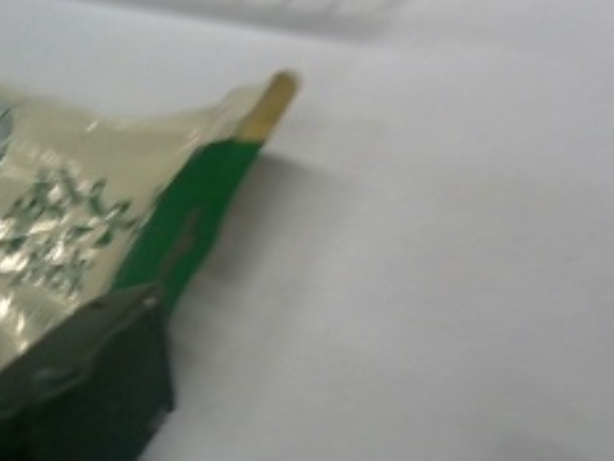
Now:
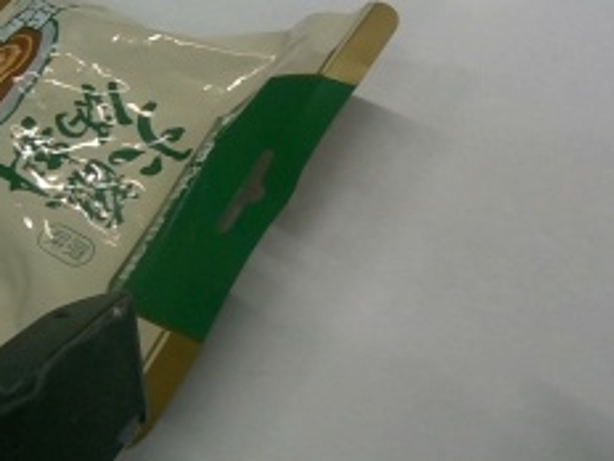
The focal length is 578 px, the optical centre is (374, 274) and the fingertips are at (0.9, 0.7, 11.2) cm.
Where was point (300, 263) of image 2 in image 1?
[238, 308]
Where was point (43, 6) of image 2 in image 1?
out of view
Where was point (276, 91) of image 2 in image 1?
[201, 157]
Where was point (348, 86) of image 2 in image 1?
[256, 144]
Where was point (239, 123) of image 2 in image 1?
[172, 188]
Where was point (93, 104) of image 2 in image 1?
[46, 190]
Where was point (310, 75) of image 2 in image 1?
[227, 140]
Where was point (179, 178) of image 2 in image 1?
[126, 244]
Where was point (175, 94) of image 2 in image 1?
[120, 171]
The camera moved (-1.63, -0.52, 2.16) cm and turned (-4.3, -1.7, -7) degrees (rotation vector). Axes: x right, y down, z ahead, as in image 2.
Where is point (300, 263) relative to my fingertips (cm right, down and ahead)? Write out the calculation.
Match in image 1: (238, 308)
Lens distortion: small
With the camera's turn undone = (238, 308) rotated by (4.3, 1.7, 7) degrees = (256, 249)
Disparity in x = 256 - 300 = -44 px
Pixels from centre = 256 - 374 = -118 px
Depth = (focal length * move right - pixels from centre * move ahead) / disparity = (578 * (-1.63) - (-118) * 2.16) / (-44) = (-942.14 - (-254.88)) / (-44) = -687.26 / (-44) = 15.6 cm
Right of the camera = (x - centre x) * depth / focal length = (300 - 374) * 15.6 / 578 = -2.0 cm
Down from the camera = (y - centre y) * depth / focal length = (263 - 274) * 15.6 / 578 = -0.3 cm
From the fingertips = (right, down, depth) - fingertips = (-2.0, -0.3, 15.6) - (0.9, 0.7, 11.2) = (-2.9, -1.0, 4.4) cm
Between the fingers? no
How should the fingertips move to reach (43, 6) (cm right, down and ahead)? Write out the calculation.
Match in image 1: out of view, so can't triangulate
Depth ≈ 20.5 cm
Right of the camera ≈ -11.9 cm
Down from the camera ≈ -9.6 cm
From the fingertips = (right, down, depth) - fingertips = (-11.9, -9.6, 20.5) - (0.9, 0.7, 11.2) = (-12.8, -10.3, 9.3) cm
Between the fingers? no
